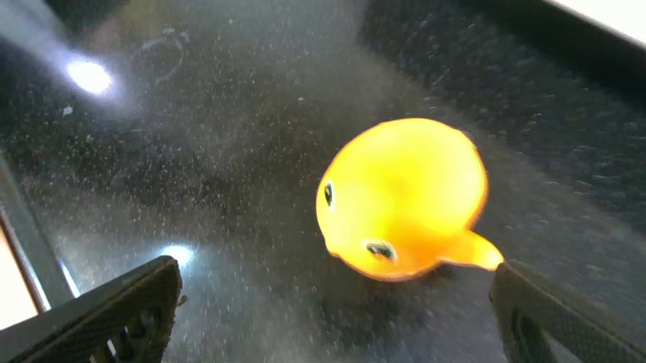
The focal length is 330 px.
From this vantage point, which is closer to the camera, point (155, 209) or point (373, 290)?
point (373, 290)

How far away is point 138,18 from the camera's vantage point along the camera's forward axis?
38.8 centimetres

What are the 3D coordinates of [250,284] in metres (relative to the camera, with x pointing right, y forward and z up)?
(-0.049, 0.247, -0.078)

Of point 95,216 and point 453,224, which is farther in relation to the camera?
point 95,216

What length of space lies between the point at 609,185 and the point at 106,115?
0.44 metres

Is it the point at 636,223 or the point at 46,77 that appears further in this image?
the point at 46,77

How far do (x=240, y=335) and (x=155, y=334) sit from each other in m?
0.16

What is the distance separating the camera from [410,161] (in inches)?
4.71

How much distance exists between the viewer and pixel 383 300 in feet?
0.74

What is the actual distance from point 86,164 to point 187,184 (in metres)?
0.12

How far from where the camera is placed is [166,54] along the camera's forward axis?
35.6cm

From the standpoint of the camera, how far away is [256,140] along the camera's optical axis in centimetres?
29.4

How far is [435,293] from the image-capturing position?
0.22 metres

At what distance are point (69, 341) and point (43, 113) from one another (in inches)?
15.84

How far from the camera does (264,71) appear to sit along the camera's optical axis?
0.32 m

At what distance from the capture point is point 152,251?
27.1cm

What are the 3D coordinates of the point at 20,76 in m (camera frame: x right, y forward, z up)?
(-0.352, 0.387, 0.126)

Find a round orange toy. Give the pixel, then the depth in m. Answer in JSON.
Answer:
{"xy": [404, 197], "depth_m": 0.116}
